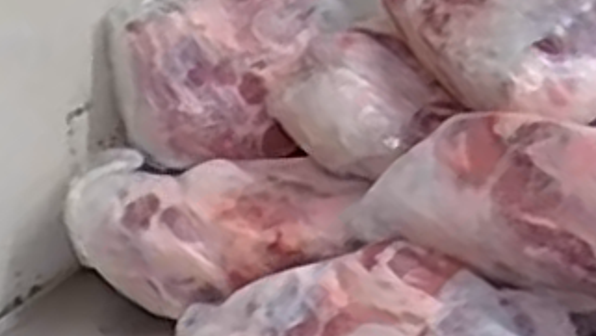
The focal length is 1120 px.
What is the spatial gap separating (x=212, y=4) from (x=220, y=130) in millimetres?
155

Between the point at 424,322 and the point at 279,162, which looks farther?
the point at 279,162

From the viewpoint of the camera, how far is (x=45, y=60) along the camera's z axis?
1.29m

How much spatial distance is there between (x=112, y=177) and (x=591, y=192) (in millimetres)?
546

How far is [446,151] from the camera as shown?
1.09 m

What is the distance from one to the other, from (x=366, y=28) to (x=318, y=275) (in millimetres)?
399

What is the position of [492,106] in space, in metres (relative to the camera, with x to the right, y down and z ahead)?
(0.199, -0.063, 1.145)

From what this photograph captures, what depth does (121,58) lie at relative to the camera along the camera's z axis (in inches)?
52.25

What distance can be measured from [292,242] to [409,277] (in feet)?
0.61

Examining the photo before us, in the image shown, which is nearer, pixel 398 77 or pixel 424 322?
pixel 424 322

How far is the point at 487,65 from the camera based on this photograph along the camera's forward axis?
114.0 cm

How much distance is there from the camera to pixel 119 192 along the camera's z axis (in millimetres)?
1242

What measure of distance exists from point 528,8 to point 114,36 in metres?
0.49

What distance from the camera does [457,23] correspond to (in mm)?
1193

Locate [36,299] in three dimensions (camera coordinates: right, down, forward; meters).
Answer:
(-0.308, 0.156, 1.337)

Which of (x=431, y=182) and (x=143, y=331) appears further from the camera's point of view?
(x=143, y=331)

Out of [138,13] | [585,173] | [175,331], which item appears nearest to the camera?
[585,173]

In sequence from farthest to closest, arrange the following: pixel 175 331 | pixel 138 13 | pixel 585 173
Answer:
pixel 138 13 > pixel 175 331 > pixel 585 173

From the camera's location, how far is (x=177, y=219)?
1.22 meters

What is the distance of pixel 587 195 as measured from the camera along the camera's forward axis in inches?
39.17

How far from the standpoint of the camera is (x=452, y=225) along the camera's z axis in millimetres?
1052

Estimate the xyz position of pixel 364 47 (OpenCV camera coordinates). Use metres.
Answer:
(0.077, -0.138, 1.287)

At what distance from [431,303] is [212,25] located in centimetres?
49.8
